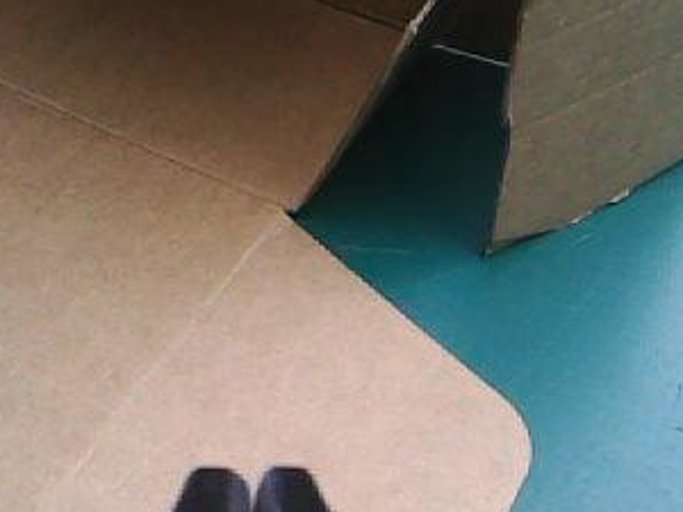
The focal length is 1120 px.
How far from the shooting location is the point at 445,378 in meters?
0.31

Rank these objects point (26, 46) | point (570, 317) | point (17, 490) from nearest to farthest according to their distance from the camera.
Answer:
point (17, 490), point (570, 317), point (26, 46)

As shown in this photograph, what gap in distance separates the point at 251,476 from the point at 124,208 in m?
0.10

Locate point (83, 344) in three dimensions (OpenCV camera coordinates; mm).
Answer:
(-71, 25, 306)

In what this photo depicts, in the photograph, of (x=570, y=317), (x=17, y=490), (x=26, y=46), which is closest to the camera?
(x=17, y=490)

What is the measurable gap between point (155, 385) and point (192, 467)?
1.06 inches

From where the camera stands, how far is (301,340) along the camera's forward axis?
0.31 meters

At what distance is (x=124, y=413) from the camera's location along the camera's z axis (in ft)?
0.96

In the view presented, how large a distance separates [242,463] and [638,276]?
131 mm

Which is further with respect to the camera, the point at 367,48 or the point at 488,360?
the point at 367,48

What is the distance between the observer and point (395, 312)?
0.32 m

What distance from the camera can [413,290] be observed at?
328mm

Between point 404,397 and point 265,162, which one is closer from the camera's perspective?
point 404,397

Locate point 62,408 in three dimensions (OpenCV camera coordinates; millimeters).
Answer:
(-74, 41, 293)

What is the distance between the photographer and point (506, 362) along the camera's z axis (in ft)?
1.03

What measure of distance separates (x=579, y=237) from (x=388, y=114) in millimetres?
75

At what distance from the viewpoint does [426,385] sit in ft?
1.01

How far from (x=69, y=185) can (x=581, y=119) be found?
0.501ft

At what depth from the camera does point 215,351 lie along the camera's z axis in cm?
30.8

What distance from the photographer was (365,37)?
15.71 inches

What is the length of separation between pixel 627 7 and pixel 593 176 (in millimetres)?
65

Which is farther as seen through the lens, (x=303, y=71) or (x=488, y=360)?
(x=303, y=71)

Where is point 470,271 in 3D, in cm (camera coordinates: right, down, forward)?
(3.7, 0.5, 33.4)
